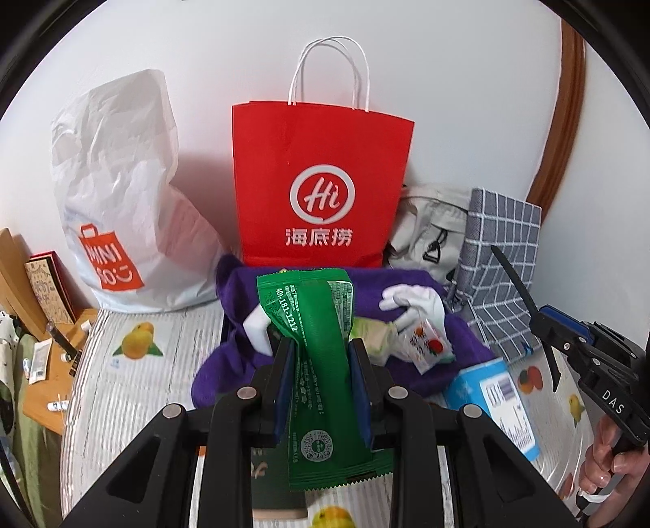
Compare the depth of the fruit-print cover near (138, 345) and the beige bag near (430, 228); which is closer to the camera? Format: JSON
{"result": "fruit-print cover"}
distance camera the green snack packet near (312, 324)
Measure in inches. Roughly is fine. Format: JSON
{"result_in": 5}
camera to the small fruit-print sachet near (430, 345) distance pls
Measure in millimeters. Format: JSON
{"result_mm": 295}
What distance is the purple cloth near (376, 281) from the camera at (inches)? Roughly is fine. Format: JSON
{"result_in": 16}
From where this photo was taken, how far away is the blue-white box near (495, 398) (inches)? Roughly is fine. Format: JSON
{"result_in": 9}
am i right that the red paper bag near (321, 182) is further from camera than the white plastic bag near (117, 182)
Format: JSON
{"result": true}
